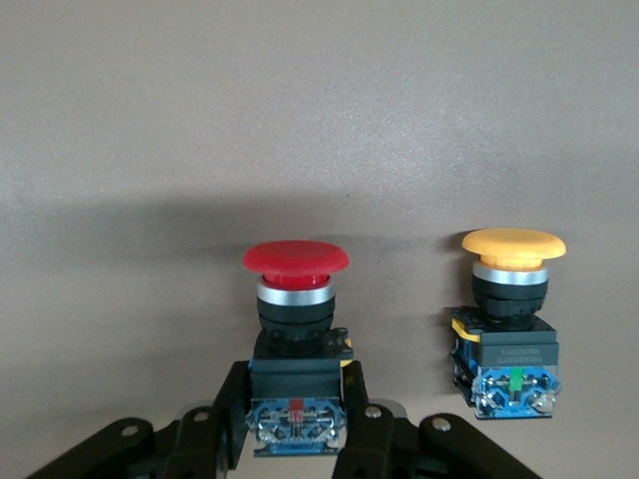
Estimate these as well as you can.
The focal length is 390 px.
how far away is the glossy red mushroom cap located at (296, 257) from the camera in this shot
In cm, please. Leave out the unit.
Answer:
13.4
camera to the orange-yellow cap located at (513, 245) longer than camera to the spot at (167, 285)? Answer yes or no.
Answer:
No
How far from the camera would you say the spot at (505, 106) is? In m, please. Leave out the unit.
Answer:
0.169
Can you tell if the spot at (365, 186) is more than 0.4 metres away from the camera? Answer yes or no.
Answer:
No
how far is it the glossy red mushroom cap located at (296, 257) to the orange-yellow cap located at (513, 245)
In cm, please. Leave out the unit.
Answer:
8.5
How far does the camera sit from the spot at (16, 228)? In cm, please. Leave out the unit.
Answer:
17.2
